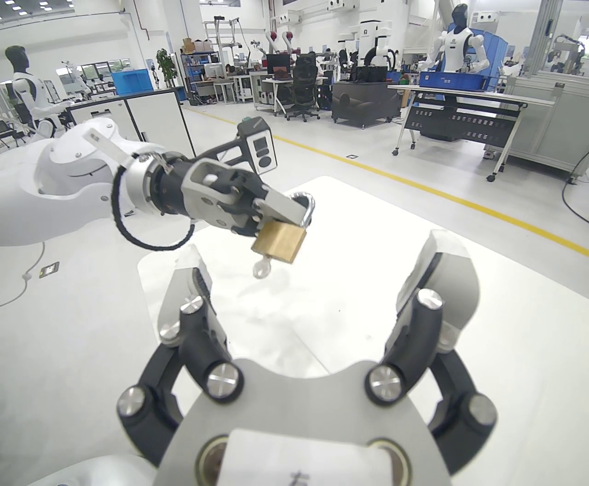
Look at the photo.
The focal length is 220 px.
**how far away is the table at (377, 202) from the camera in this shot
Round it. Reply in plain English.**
It's 2 feet away.

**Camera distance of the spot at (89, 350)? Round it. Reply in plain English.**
Roughly 4 feet.

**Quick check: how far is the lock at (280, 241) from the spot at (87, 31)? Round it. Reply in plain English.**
The distance is about 26 feet.

